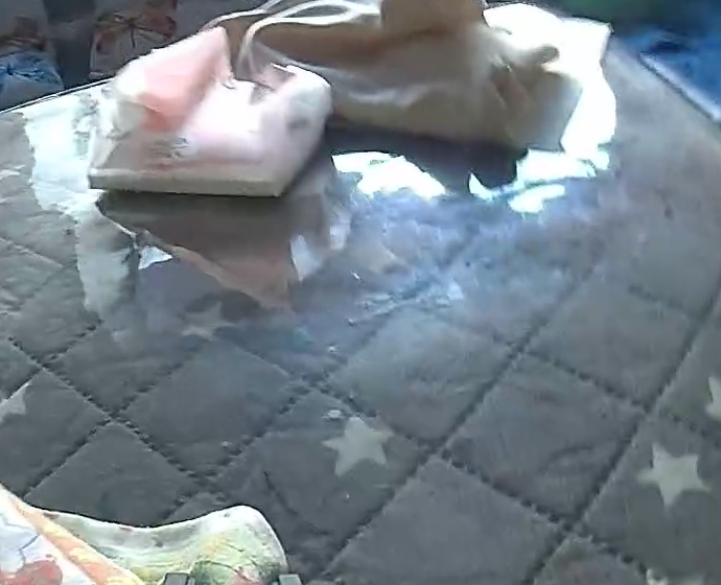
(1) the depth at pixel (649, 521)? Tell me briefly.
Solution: Depth: 0.209m.
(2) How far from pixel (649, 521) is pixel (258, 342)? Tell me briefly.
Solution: Approximately 0.160m.
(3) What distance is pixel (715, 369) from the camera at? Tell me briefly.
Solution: The depth is 0.255m.
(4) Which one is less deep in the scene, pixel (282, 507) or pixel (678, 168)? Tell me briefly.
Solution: Going with pixel (282, 507).
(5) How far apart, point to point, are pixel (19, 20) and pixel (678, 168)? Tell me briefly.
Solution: It comes to 1.735m.
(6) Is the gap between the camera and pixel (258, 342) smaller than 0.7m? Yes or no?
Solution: yes
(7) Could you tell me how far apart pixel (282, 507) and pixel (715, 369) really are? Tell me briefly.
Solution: I get 0.158m.
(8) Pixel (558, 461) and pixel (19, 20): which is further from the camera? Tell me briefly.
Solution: The farther one is pixel (19, 20).
